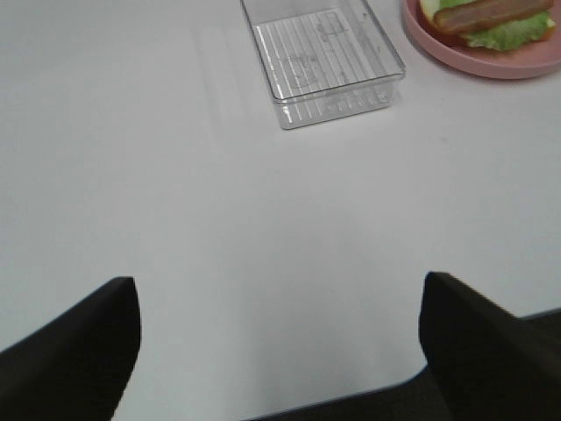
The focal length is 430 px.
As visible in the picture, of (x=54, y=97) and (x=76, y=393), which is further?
(x=54, y=97)

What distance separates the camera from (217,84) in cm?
49.2

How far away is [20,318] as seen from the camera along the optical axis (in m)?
0.360

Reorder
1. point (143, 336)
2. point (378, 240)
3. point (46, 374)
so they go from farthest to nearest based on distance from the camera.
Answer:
point (378, 240) → point (143, 336) → point (46, 374)

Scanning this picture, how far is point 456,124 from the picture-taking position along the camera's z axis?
0.443 metres

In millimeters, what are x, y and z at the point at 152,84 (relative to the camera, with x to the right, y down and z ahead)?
(-144, -122, 497)

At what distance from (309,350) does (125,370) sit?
24.3cm

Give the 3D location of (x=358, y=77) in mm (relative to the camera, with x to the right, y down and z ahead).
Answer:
(88, -127, 485)

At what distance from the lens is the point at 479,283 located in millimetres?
353

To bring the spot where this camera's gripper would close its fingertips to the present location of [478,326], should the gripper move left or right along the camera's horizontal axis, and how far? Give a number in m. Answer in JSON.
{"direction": "right", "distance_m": 0.042}

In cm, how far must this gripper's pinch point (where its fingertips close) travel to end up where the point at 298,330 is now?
23.4

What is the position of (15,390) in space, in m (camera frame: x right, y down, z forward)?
(-0.041, 0.031, 0.067)

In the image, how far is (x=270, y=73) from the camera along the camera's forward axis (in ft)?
1.632

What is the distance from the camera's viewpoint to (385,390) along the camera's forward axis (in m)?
0.321

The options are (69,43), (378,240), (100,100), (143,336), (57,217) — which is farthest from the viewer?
(69,43)

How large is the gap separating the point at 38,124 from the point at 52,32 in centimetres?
15.6

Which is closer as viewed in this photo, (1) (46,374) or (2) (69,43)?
(1) (46,374)

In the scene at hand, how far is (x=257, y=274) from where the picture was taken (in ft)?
1.207

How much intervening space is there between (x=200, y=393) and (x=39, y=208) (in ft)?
0.773

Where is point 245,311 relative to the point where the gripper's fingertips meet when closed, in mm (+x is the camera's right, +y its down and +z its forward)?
(-27, 66, 231)

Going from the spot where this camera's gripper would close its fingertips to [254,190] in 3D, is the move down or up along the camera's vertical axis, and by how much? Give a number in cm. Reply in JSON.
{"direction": "up", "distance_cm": 3.2}

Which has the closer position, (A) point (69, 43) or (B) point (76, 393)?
(B) point (76, 393)

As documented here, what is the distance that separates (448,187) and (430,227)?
4.7 cm

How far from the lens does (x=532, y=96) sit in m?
0.457

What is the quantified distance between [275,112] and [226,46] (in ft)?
0.410

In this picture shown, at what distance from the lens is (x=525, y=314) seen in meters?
0.339

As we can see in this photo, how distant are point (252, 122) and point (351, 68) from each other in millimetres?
133
